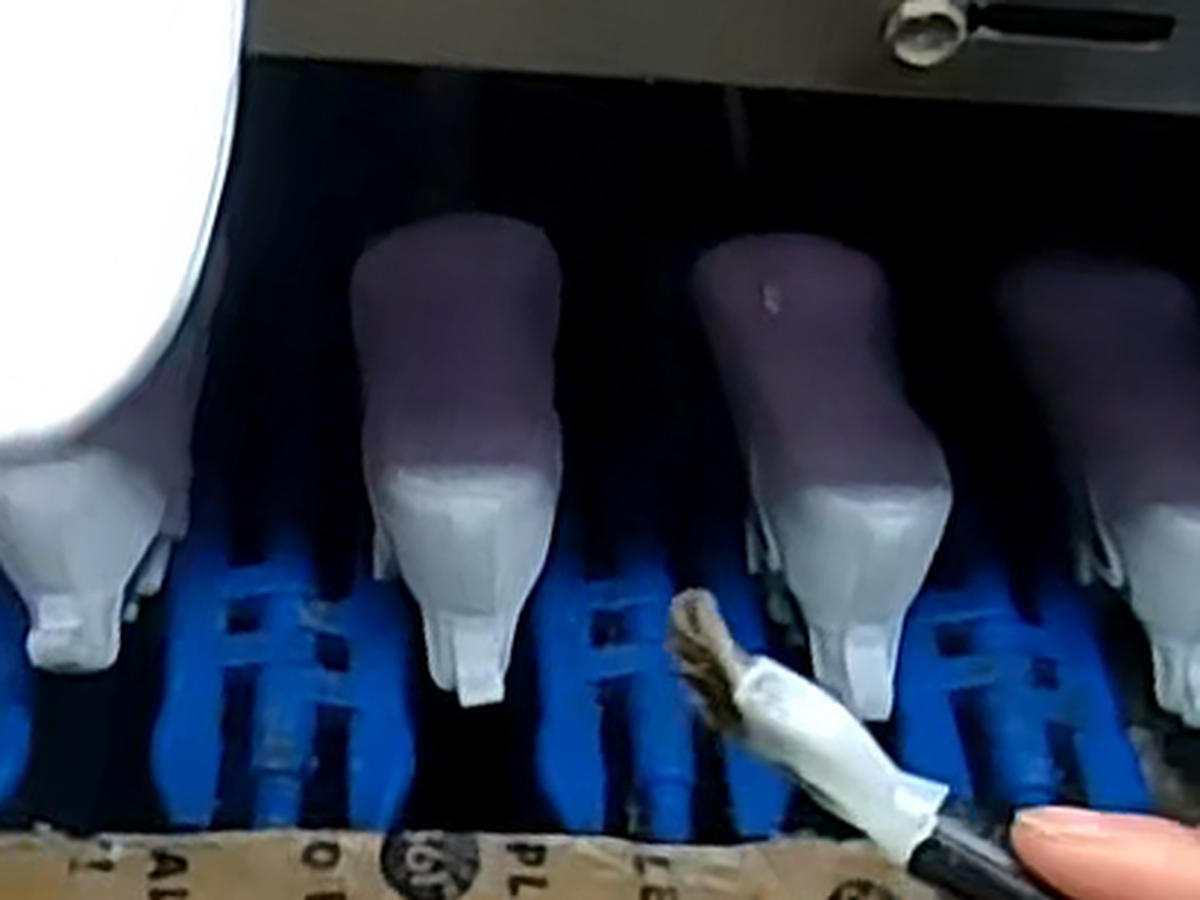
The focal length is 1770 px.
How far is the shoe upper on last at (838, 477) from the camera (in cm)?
68.5
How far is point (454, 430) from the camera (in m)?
0.645
